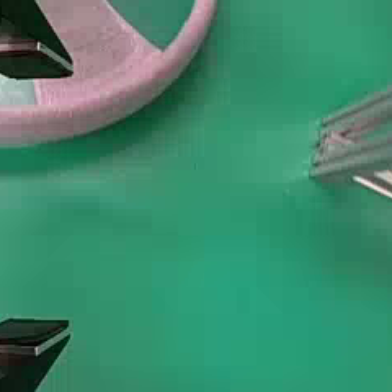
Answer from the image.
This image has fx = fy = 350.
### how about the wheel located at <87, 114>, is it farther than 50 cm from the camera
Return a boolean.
False

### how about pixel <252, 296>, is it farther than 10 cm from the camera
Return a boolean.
True

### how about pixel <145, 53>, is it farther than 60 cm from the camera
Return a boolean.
False

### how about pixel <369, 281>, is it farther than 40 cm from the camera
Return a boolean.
False

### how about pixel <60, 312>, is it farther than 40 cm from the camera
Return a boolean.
False

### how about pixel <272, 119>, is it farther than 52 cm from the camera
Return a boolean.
False

